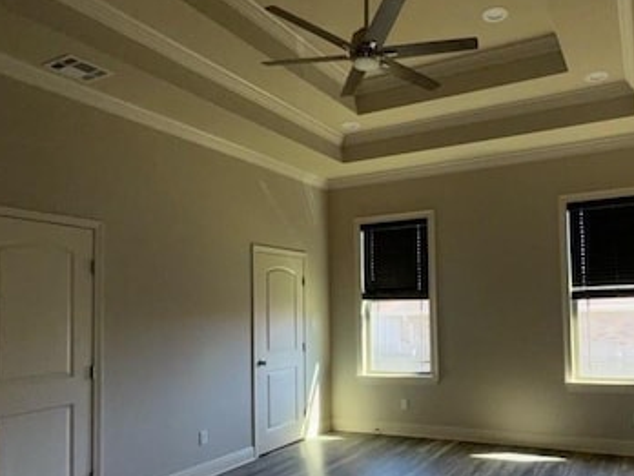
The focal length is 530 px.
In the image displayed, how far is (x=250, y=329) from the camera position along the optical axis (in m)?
5.39

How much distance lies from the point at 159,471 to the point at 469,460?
2673 mm

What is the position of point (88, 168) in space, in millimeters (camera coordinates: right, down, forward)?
(-1593, -472, 4262)

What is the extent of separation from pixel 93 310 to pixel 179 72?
5.94 feet

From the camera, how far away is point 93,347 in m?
4.10

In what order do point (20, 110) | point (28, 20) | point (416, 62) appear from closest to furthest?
point (28, 20) < point (20, 110) < point (416, 62)

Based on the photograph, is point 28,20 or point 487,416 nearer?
point 28,20

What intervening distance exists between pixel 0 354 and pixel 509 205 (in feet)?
14.6

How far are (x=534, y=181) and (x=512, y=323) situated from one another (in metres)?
1.50

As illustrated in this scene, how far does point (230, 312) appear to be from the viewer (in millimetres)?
5201

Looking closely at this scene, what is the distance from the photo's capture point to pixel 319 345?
6.30m

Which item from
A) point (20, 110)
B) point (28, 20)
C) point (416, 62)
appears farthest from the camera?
point (416, 62)

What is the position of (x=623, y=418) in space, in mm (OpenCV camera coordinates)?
(2915, 1718, 4468)

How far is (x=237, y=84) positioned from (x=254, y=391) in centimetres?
285

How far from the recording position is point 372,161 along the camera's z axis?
5826 mm

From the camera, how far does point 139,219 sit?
14.9 ft

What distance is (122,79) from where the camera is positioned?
3.98 metres

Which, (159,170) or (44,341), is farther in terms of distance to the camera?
(159,170)

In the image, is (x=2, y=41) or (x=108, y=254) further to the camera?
(x=108, y=254)

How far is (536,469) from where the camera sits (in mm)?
4217

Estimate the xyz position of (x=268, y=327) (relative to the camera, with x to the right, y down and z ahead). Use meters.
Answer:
(-0.46, 0.95, 5.61)

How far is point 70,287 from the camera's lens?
13.2 feet

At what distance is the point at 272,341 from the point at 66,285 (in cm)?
218
